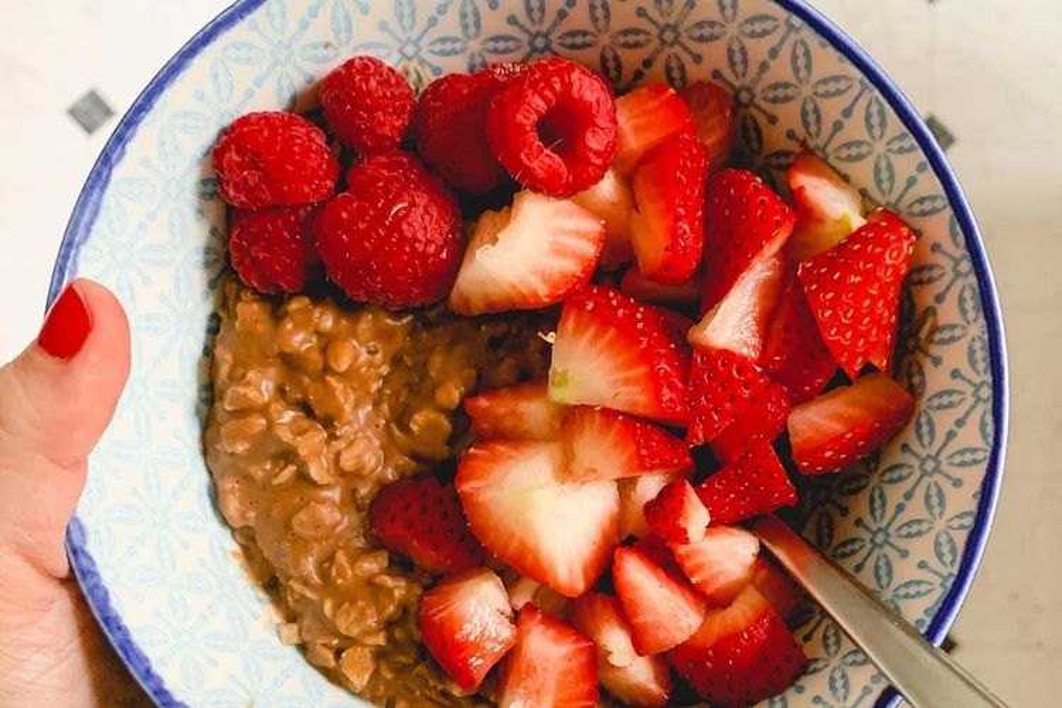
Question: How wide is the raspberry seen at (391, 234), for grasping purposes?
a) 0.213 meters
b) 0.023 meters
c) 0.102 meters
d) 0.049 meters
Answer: b) 0.023 meters

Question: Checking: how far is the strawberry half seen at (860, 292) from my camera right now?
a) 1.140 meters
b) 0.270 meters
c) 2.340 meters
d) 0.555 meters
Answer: b) 0.270 meters

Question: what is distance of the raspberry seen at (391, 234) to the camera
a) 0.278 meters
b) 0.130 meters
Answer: a) 0.278 meters

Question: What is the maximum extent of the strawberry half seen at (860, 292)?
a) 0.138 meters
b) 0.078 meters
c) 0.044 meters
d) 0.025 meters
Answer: d) 0.025 meters

